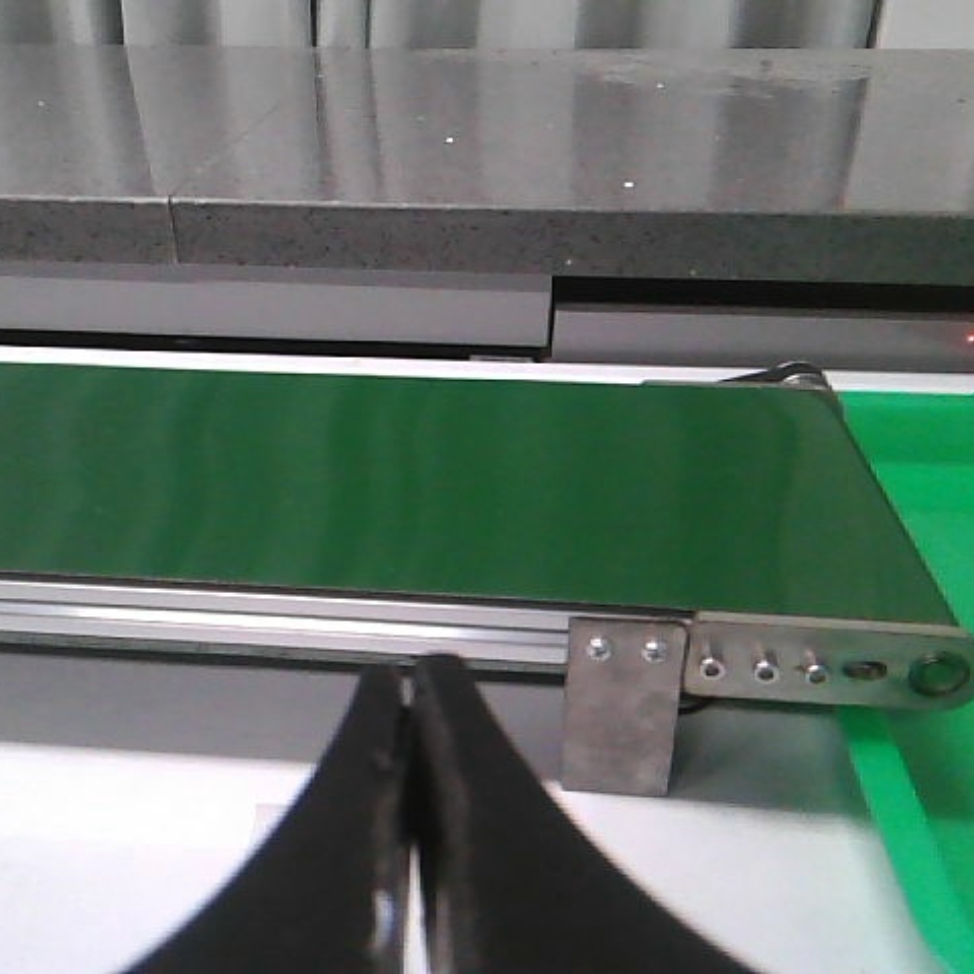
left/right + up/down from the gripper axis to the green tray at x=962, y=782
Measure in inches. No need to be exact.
7 in to the right, 5 in down

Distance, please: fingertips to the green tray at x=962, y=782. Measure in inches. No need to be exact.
11 in

